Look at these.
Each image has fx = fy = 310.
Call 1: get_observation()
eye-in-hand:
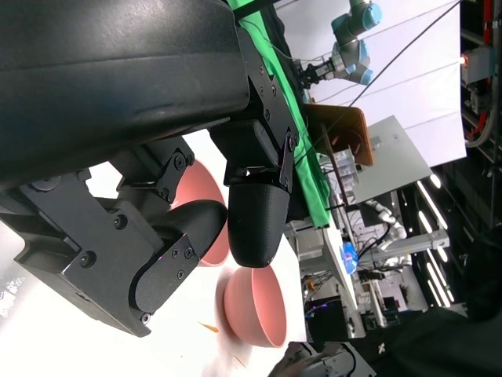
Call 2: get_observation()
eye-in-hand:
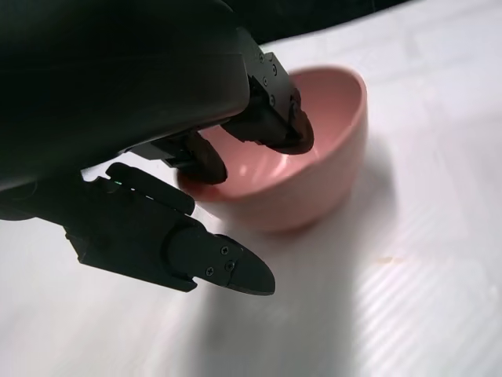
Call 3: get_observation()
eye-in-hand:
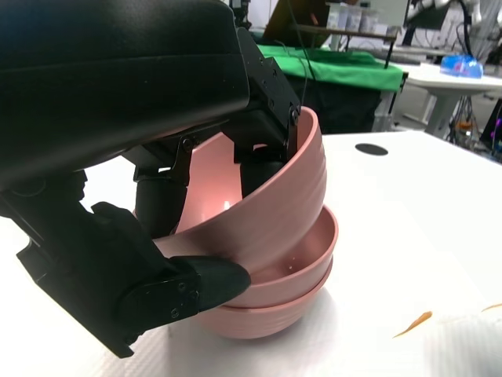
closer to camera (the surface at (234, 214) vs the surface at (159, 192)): The surface at (234, 214).
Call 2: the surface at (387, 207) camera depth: 0.2 metres.
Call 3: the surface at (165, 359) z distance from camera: 0.2 metres.
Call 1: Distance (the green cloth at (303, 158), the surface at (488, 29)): 2.7 metres.
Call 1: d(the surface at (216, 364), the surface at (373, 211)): 2.9 metres.
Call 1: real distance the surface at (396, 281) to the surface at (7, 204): 4.7 metres.
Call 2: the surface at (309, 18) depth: 0.6 metres.
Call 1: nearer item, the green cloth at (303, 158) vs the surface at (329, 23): The green cloth at (303, 158).
